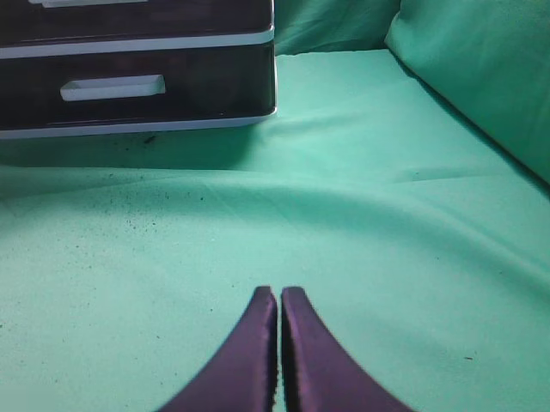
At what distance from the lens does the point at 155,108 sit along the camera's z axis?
0.47 metres

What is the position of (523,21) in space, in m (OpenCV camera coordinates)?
(0.209, -0.144, 0.360)

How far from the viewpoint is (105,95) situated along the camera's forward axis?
0.44 meters

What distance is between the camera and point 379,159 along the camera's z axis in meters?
0.42

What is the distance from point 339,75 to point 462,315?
0.40 meters

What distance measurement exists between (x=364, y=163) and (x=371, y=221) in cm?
9.6

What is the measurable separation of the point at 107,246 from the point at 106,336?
0.08m

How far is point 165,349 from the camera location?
0.842ft

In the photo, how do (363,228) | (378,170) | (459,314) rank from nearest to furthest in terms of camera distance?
(459,314), (363,228), (378,170)

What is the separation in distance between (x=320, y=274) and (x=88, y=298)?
161mm

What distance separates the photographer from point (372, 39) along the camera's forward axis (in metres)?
0.67

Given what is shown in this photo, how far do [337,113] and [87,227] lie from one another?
11.57 inches

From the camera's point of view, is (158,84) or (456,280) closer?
(456,280)

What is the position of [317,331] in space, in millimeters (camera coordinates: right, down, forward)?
(9, 30, 90)

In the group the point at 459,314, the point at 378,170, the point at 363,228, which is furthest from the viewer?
the point at 378,170

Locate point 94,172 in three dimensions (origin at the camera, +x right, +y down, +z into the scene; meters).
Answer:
(-0.175, -0.018, 0.407)

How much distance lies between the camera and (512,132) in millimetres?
389

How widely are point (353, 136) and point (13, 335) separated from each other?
343mm

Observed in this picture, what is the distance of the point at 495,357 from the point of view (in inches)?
9.53

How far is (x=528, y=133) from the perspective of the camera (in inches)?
14.53

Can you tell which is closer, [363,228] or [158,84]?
[363,228]

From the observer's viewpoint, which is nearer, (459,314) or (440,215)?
(459,314)

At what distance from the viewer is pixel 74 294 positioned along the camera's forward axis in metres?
0.29
